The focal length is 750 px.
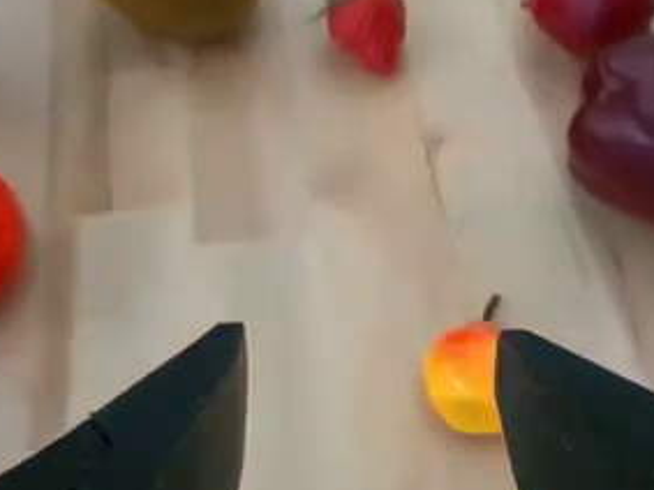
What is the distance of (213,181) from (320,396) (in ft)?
0.305

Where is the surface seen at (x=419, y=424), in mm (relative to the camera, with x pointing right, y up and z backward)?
(28, -54, -228)

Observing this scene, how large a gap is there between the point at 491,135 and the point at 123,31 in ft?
0.541

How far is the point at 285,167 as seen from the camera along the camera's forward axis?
281 millimetres

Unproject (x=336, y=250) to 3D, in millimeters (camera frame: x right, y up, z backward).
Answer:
(3, -2, -261)

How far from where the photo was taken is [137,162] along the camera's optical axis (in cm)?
28.5

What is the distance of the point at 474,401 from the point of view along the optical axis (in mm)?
209

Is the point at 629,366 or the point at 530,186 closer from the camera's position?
the point at 629,366

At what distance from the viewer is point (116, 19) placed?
328 millimetres

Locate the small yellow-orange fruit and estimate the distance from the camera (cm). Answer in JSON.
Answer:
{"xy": [463, 377], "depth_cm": 20.9}

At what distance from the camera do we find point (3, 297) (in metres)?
0.256

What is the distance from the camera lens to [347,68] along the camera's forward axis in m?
0.306

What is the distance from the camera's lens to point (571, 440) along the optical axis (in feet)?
0.274

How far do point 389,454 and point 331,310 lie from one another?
1.98 inches

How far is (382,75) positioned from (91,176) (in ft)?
0.399

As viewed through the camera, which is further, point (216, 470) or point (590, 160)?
point (590, 160)

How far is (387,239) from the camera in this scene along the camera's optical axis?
0.862ft
